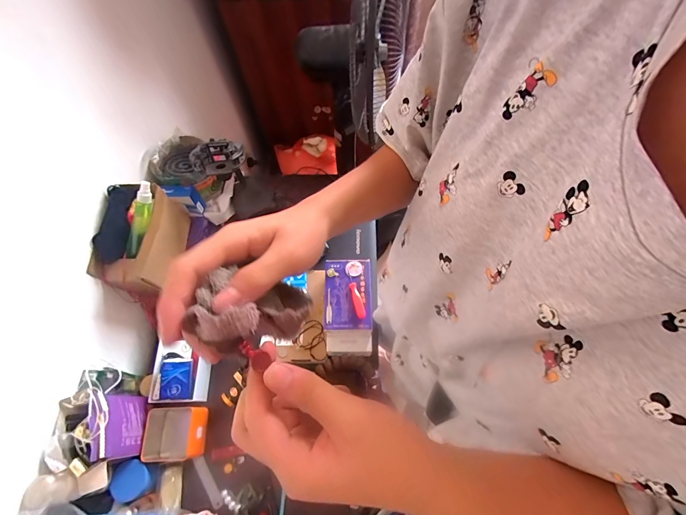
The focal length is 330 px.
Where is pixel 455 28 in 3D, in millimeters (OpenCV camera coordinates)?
(83, -169, 244)

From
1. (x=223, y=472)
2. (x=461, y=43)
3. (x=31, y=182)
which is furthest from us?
(x=31, y=182)

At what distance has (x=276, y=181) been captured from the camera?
909 millimetres

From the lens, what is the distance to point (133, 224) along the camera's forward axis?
2.102 feet

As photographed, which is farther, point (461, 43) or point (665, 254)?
point (461, 43)

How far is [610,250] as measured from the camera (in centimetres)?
15.0

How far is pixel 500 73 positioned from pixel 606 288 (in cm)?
15.3

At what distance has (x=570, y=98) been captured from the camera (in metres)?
0.185

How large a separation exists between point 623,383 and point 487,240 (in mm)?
120

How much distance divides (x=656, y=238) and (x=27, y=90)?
98.4cm

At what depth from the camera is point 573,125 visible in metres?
0.187

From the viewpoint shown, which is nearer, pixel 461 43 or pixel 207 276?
pixel 207 276

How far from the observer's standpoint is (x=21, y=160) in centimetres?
78.8

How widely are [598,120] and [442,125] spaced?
0.148 metres

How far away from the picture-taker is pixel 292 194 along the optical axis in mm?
893

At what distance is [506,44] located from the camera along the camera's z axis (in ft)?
0.694

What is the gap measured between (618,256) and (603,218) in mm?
20

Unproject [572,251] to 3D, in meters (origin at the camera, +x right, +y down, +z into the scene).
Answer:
(0.119, -0.003, 0.172)

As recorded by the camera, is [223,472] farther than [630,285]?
Yes

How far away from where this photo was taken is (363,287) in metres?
0.658

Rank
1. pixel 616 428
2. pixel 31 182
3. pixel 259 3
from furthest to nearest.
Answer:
pixel 259 3, pixel 31 182, pixel 616 428

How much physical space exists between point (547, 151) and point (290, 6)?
1.047 m

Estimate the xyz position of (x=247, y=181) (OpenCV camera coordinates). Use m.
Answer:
(-0.264, -0.210, 0.913)
